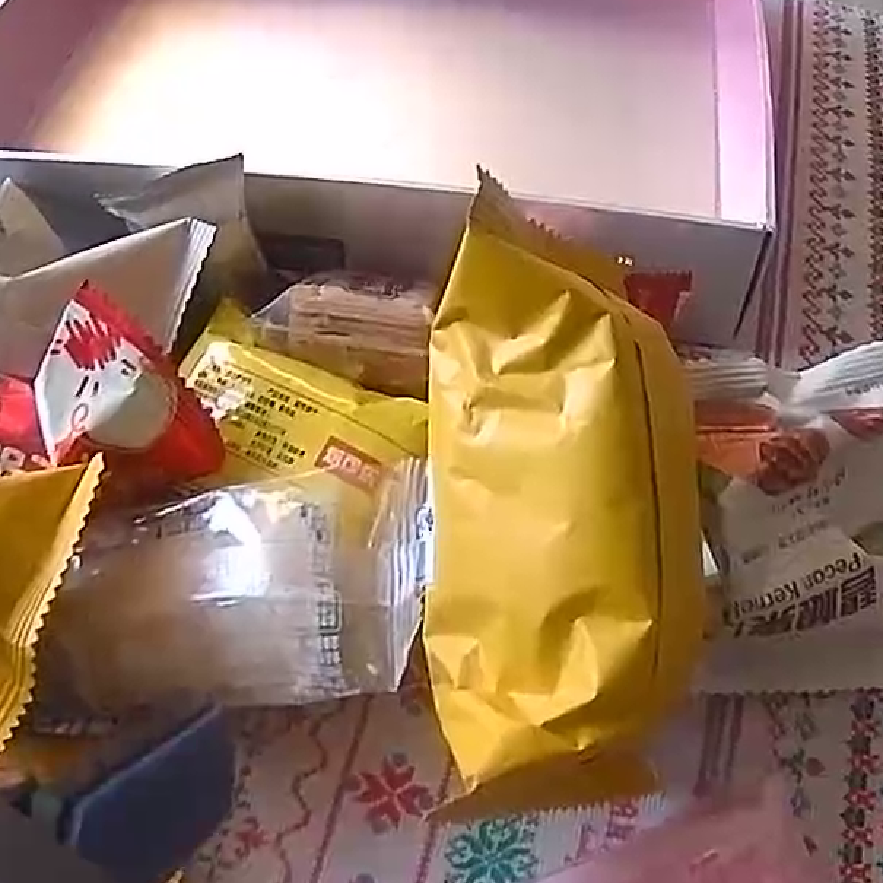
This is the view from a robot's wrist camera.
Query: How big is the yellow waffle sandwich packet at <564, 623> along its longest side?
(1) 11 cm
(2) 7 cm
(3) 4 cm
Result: (1) 11 cm
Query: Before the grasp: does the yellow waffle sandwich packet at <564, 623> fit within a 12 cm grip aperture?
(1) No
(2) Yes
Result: (2) Yes
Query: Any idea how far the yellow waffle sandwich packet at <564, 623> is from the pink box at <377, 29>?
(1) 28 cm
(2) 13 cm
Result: (1) 28 cm
